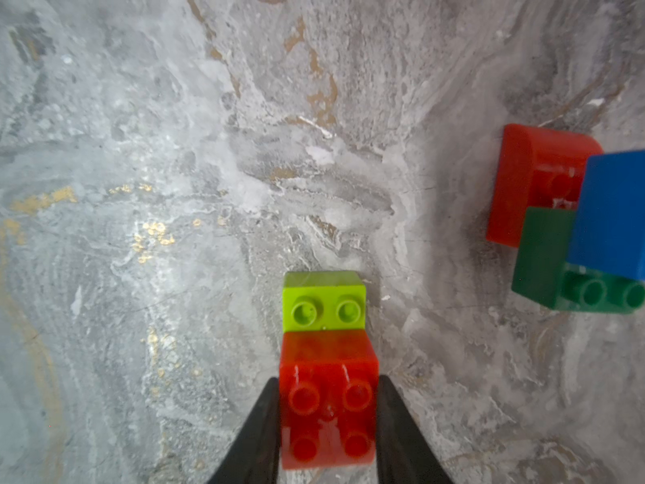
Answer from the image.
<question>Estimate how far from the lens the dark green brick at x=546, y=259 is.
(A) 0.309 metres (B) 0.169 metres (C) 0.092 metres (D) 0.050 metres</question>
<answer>C</answer>
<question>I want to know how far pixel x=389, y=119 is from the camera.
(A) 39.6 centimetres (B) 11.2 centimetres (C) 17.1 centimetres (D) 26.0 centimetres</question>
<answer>B</answer>
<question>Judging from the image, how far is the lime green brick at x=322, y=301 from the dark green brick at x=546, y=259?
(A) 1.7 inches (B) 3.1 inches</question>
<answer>B</answer>
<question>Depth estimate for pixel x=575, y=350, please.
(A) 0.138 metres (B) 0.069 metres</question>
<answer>A</answer>
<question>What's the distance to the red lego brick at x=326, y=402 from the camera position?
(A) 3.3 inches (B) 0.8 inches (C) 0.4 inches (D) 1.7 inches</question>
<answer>A</answer>
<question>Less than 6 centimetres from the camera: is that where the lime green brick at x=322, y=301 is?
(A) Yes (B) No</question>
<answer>B</answer>
